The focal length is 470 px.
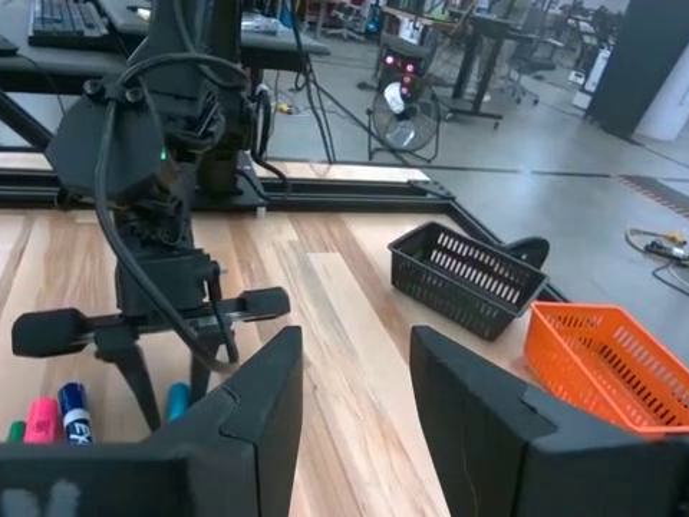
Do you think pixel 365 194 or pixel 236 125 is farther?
pixel 365 194

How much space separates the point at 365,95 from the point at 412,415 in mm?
4169

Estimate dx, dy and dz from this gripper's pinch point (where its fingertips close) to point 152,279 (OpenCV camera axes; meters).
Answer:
(-0.120, -0.006, 0.167)

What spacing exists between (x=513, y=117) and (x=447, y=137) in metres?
1.447

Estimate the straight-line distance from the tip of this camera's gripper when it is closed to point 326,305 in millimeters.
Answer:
390

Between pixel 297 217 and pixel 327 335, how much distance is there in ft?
0.781

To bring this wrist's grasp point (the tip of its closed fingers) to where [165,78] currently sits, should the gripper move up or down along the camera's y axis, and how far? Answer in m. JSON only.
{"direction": "up", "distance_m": 0.148}

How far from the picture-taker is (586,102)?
5298 mm

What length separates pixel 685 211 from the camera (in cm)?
371.8

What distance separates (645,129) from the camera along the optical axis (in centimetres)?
506.0

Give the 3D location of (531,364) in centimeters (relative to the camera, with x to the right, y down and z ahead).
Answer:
(18.7, 10.6, 47.9)

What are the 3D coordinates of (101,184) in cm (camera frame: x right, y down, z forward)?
(-13.2, -4.0, 24.4)

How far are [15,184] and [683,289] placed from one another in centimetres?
314.7

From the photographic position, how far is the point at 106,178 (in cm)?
24.8

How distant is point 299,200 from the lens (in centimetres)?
66.2

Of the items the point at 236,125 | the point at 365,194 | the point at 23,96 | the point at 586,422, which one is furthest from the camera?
the point at 23,96

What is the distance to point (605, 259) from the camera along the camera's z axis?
9.254ft

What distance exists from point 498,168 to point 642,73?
7.908 feet

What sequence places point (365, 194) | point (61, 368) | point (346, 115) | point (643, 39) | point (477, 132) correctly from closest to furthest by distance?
1. point (61, 368)
2. point (365, 194)
3. point (346, 115)
4. point (477, 132)
5. point (643, 39)

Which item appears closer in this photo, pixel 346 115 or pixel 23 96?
pixel 23 96

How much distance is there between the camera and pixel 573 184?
386.7cm

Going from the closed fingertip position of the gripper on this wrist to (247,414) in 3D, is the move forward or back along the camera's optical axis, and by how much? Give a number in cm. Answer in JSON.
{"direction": "back", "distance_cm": 4.5}

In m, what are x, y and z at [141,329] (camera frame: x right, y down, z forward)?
(-0.143, 0.050, 0.318)

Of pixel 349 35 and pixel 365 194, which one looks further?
pixel 349 35

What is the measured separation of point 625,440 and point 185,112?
1.107 ft

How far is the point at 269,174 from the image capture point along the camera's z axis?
2.306ft

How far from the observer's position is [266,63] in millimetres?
1029
